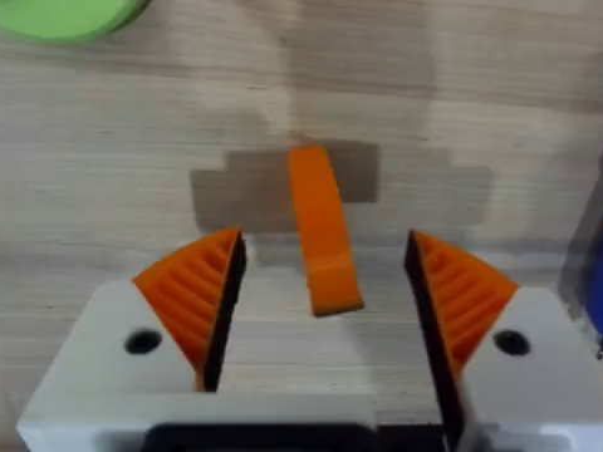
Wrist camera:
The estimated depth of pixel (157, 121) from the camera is 9 inches.
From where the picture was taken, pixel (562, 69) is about 9 inches away.
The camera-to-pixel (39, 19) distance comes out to 7 inches.
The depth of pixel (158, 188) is 10 inches.
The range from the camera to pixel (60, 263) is 10 inches.
